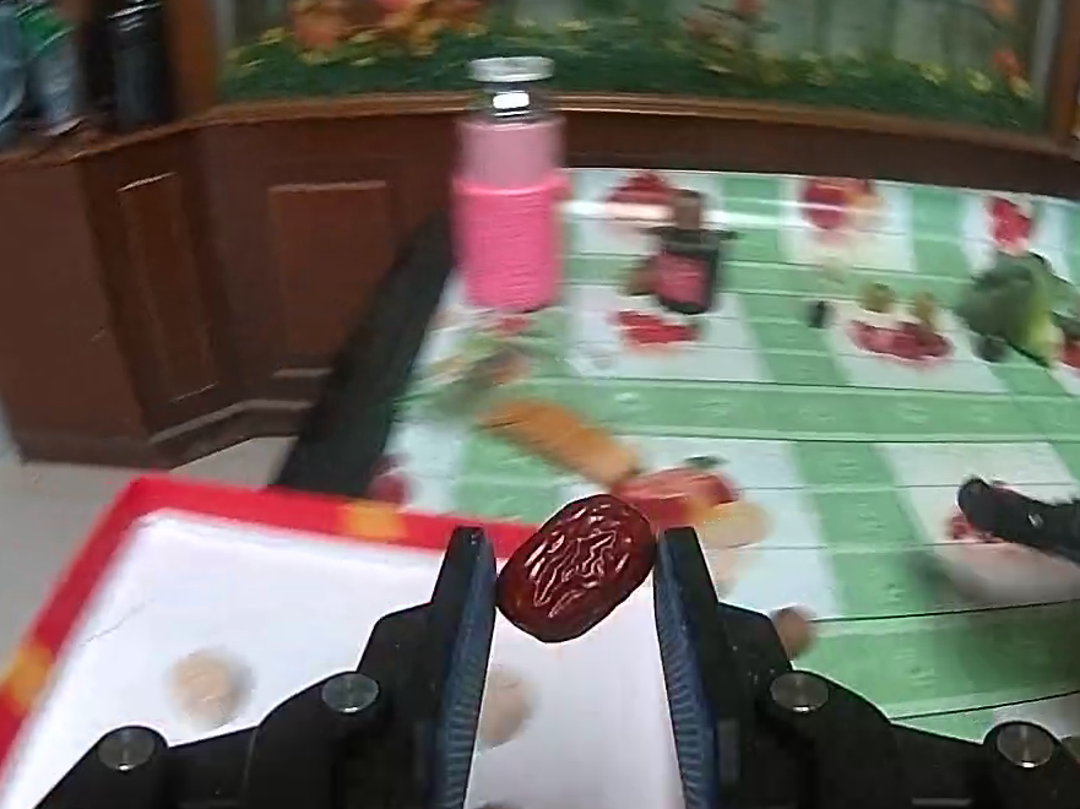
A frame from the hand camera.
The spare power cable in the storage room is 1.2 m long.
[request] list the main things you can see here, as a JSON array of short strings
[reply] ["gripper jaws", "wrinkled red date", "white tray with red rim", "pink bottle", "small dark bottle", "green and white tablecloth", "orange elongated item", "broccoli-like green item", "wooden cabinet"]
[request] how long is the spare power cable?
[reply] 1.2 m long
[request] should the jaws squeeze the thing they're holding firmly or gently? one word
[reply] Gently
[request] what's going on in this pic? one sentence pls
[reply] A black gripper holds a wrinkled red date above the edge of a red-rimmed white tray, next to a table with a green and white patterned cover and assorted items on it.
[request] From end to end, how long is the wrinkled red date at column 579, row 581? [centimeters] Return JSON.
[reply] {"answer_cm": 2.6}
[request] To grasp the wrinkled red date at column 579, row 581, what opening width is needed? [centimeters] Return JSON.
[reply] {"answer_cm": 1.7}
